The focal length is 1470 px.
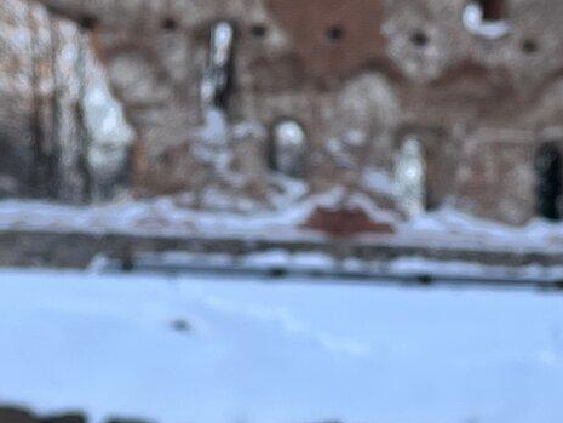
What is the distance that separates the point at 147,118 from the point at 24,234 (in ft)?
6.30

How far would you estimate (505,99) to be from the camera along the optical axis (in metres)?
17.4

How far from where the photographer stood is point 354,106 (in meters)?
16.8

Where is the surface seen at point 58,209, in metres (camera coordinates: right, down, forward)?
(-2.38, -0.02, 15.73)

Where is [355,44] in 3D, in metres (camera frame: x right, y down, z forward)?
(0.83, -1.88, 16.77)

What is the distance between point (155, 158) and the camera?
16156 mm

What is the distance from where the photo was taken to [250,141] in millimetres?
16469

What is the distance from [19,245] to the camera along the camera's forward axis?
15.4 meters

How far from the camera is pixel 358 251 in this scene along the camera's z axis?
16.4 metres

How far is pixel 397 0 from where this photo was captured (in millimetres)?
16917

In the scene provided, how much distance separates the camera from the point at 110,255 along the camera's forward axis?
50.8 ft

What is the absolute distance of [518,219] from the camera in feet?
56.4

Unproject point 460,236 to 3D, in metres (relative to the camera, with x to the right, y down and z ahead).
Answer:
(2.04, 0.29, 16.79)
